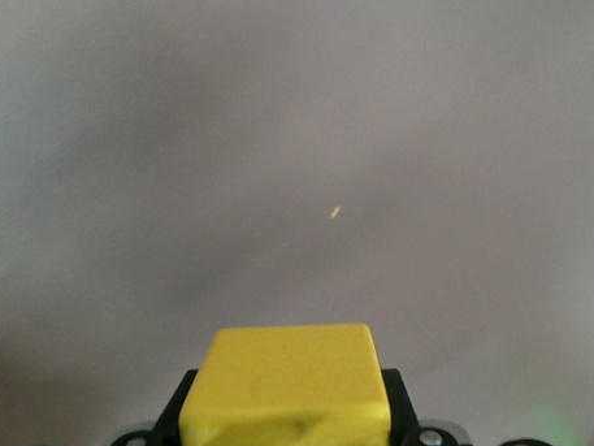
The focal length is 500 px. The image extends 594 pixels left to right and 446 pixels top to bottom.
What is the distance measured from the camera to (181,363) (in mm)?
435

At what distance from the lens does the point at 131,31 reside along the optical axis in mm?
298

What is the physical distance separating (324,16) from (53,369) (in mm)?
350

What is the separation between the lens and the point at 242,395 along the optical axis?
130 mm

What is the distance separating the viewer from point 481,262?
408 mm

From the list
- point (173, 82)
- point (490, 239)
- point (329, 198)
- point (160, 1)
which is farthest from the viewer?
point (490, 239)

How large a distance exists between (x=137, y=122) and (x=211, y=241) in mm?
100

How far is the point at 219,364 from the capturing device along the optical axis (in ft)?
0.48

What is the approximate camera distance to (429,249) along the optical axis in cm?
39.6

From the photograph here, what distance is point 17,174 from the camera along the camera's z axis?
338 millimetres

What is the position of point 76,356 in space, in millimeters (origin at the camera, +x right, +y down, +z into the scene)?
(-179, 108, 421)

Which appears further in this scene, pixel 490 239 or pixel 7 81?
pixel 490 239

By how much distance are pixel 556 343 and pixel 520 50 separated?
29.0 cm

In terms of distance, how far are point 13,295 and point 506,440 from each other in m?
0.50

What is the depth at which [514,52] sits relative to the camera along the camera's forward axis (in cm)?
32.1

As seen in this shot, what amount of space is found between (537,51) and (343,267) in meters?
0.21

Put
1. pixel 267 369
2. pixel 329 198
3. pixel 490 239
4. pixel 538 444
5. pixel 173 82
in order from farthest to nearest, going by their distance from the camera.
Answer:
pixel 490 239, pixel 329 198, pixel 173 82, pixel 267 369, pixel 538 444

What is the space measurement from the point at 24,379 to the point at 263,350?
0.36 meters

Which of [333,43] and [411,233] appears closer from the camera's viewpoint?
[333,43]

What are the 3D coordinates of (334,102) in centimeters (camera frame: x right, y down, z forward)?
(2.5, -8.0, 32.9)

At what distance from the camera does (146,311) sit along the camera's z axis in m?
0.40

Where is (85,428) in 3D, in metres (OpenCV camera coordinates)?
(-0.189, 0.183, 0.464)
